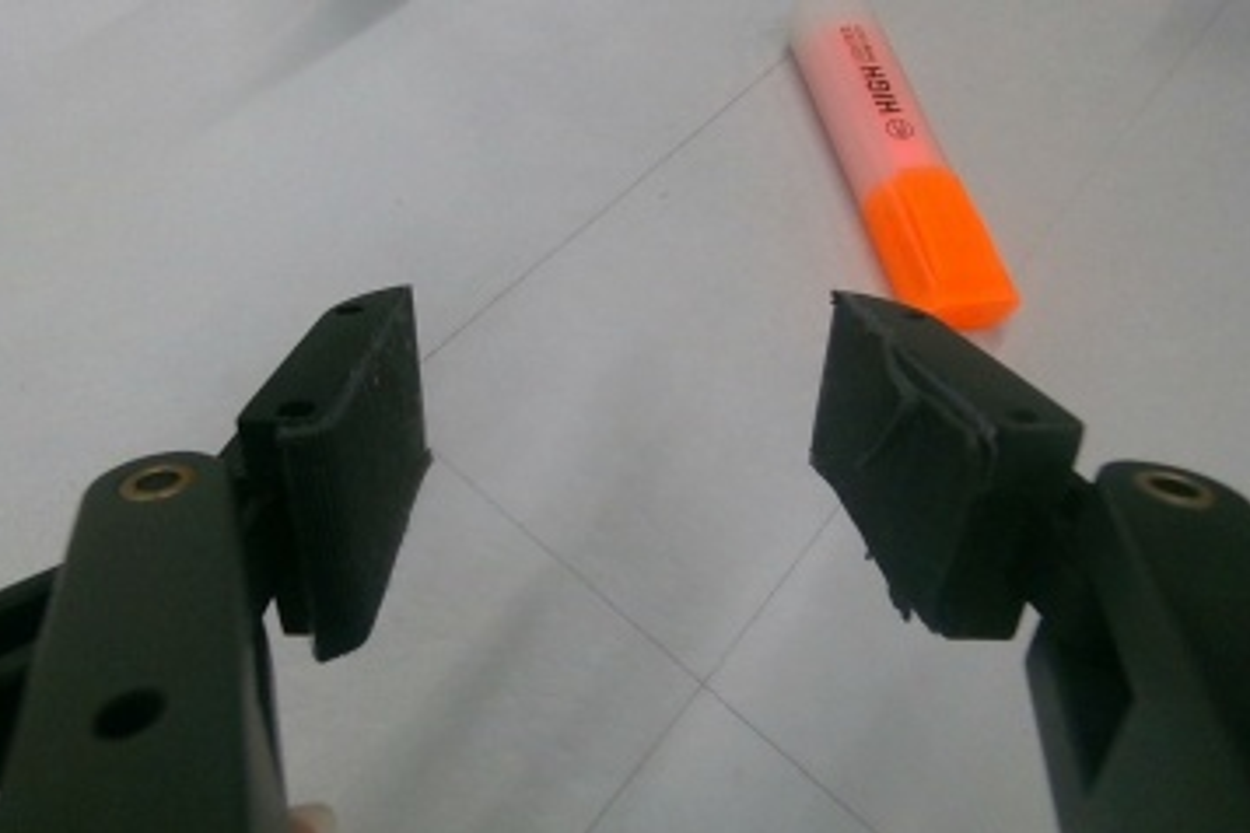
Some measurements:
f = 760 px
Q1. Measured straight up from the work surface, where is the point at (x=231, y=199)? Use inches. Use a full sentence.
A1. Relative to the work surface, the height of the point at (x=231, y=199) is 0.0 inches.

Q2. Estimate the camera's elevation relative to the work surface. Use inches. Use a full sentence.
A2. The camera is 5.8 inches above the work surface.

